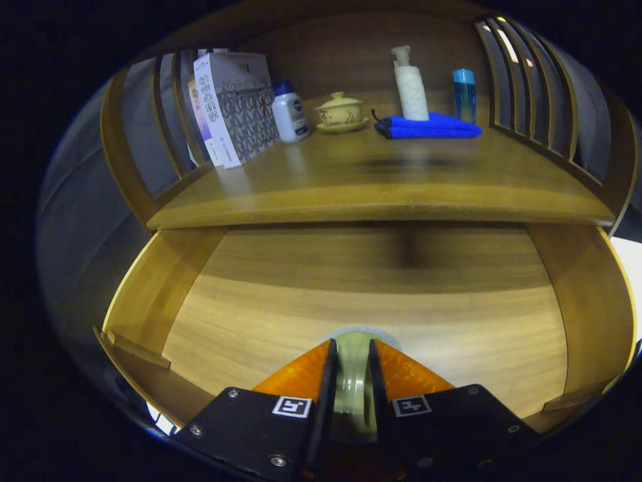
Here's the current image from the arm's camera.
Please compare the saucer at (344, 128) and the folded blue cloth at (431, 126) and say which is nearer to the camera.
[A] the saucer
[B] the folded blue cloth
[B]
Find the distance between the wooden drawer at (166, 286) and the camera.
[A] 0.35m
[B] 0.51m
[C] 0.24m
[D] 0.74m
[C]
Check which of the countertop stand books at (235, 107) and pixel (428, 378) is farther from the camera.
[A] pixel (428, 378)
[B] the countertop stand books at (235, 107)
[B]
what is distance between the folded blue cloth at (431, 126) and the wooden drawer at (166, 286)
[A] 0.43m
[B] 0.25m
[A]
